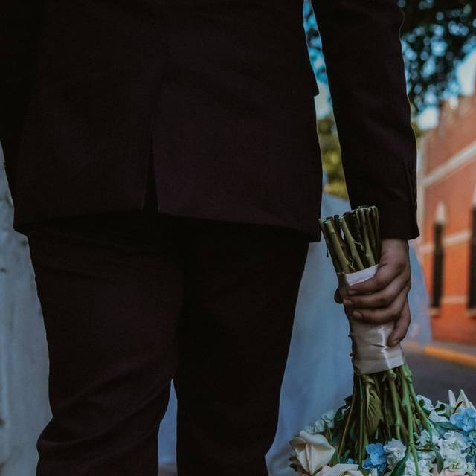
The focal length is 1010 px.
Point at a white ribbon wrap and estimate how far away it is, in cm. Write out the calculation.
Position in the image: (370, 334)
Endpoints: (351, 273), (381, 371)
Apparent size = √((381 - 351)² + (371 - 273)²) = 102 px
Actual size ≈ 11.5 cm
Distance from the camera = focal length × actual size / apparent size = 1010 × 11.5 / 102 = 113.9 cm
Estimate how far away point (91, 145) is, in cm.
103.5
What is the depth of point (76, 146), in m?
1.041
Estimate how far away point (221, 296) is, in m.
1.104
